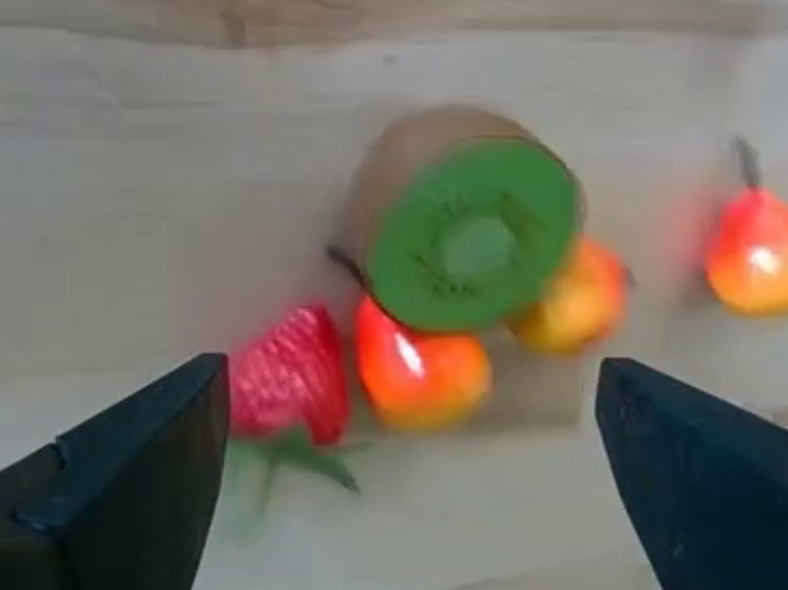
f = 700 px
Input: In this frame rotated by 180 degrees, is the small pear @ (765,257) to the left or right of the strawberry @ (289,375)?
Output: left
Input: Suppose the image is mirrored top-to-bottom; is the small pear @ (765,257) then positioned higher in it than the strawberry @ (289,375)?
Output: no
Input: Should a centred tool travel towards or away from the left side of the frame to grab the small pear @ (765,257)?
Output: away from
